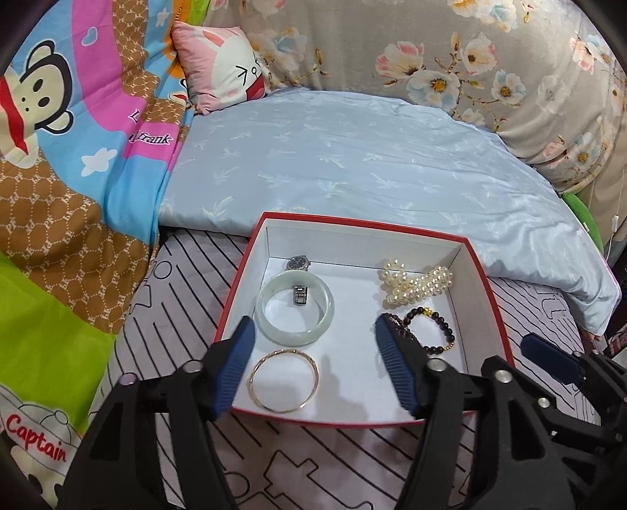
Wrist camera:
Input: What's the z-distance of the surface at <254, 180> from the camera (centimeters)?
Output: 32.0
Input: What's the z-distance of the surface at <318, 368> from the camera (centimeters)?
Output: 19.2
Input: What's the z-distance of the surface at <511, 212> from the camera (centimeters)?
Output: 35.3
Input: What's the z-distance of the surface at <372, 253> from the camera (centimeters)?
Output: 25.9
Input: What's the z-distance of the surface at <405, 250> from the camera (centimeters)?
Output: 25.1
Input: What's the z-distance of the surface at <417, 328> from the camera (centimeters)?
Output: 22.2
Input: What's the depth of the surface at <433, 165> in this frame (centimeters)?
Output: 43.1
